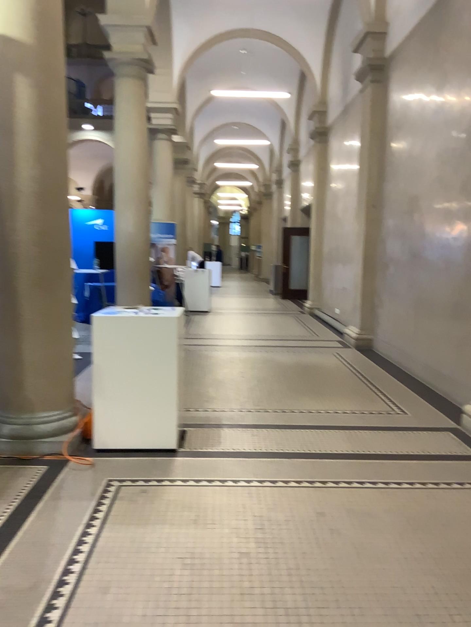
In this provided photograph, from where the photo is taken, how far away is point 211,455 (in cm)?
371

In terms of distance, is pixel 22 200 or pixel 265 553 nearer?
pixel 265 553

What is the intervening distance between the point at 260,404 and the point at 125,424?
1.52 metres

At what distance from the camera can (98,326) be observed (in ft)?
12.0

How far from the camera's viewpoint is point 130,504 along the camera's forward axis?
2961 millimetres

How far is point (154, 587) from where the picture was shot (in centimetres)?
225

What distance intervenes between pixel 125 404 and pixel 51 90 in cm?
224

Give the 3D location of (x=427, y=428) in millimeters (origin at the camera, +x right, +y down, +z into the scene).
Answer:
(1593, 1012, 4309)

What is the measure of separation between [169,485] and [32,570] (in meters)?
1.03

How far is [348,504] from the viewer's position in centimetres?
301

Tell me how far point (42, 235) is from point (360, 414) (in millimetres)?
3051

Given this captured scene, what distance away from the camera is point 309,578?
233 cm

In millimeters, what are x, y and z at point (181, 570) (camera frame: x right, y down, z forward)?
(-241, 1203, 2367)

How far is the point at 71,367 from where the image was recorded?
3.93 meters

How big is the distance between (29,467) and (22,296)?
115cm

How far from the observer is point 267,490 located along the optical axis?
319 cm

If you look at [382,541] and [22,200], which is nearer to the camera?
[382,541]

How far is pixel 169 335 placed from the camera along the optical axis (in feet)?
12.1

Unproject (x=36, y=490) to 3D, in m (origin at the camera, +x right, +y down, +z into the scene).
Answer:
(-1.18, 1.10, 3.11)

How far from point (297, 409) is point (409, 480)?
1.55 meters
